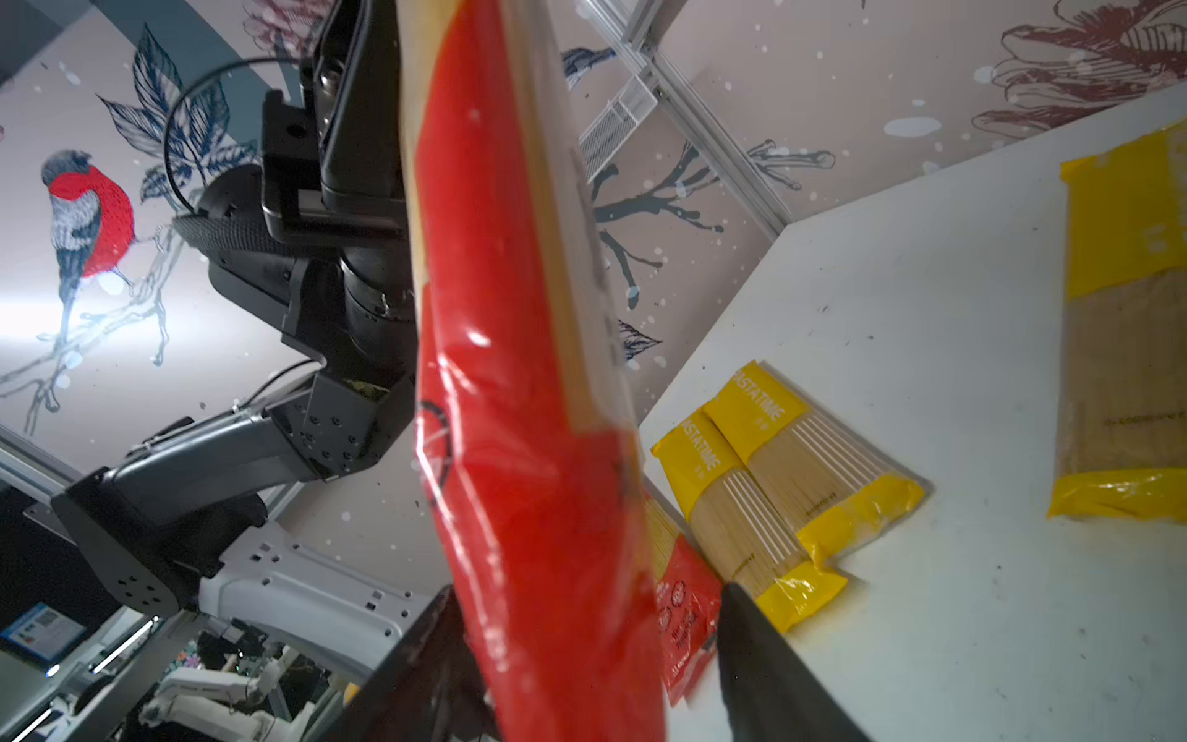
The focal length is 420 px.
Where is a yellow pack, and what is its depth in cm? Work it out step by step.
Pixel: (748, 542)
Opposite edges: (704, 555), (768, 500)
Size in pixels = sqrt((768 - 704)**2 + (555 - 500)**2) = 84 px
True size ~ 7.6 cm
Distance = focal length * true size / size in pixels = 420 * 7.6 / 84 = 38.0 cm
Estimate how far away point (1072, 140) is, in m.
0.389
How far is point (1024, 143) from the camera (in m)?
0.434
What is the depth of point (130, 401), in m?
0.583
